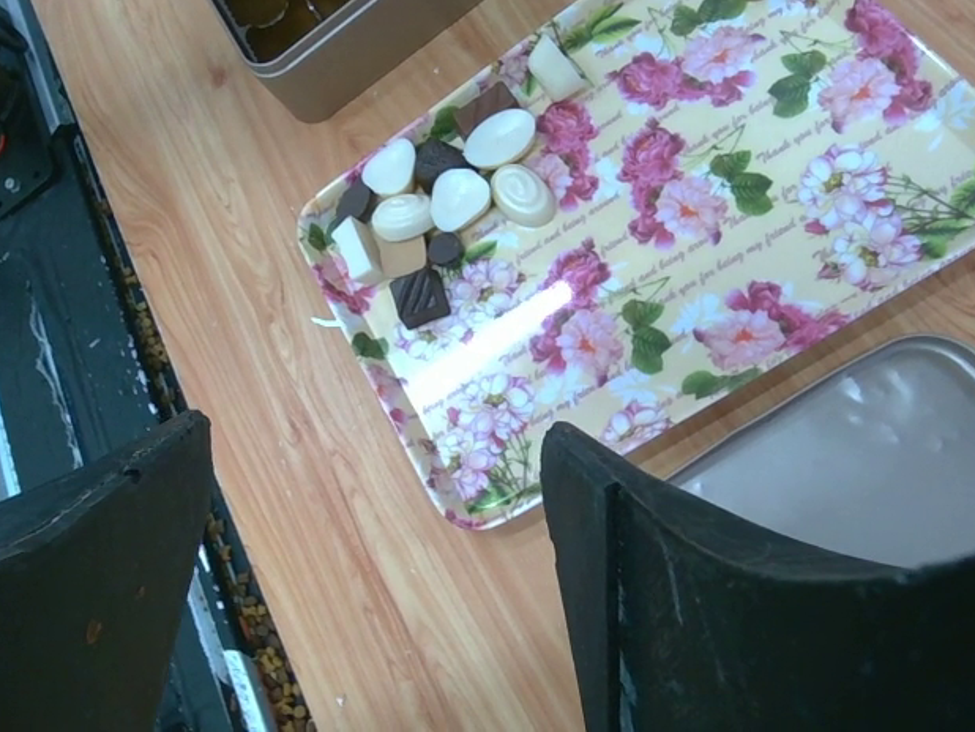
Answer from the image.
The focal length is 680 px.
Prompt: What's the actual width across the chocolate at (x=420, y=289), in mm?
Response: 26 millimeters

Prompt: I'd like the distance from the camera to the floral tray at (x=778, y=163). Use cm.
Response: 31.8 centimeters

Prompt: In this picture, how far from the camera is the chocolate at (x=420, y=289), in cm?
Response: 35.6 centimeters

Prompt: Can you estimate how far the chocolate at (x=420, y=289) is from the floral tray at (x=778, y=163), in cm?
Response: 18.2 centimeters

